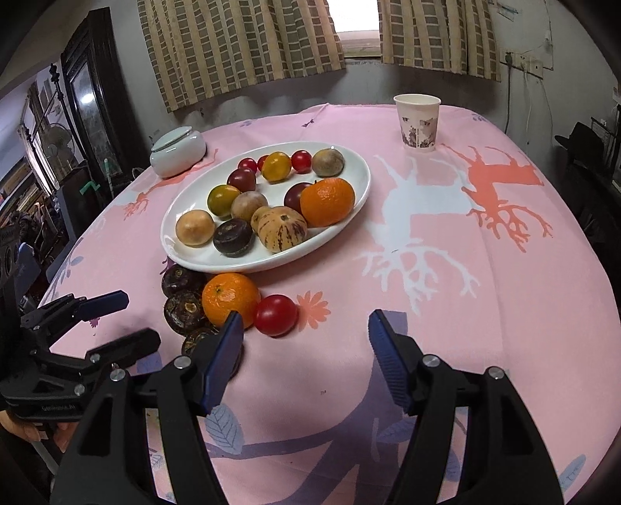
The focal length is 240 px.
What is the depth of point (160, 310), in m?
0.21
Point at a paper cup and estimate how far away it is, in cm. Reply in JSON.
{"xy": [418, 122], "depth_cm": 27.4}
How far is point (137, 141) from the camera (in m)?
1.12
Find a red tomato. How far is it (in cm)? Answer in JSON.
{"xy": [276, 315], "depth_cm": 16.0}
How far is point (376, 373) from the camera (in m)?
0.14
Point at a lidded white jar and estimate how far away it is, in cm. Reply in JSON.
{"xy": [177, 152], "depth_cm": 42.2}
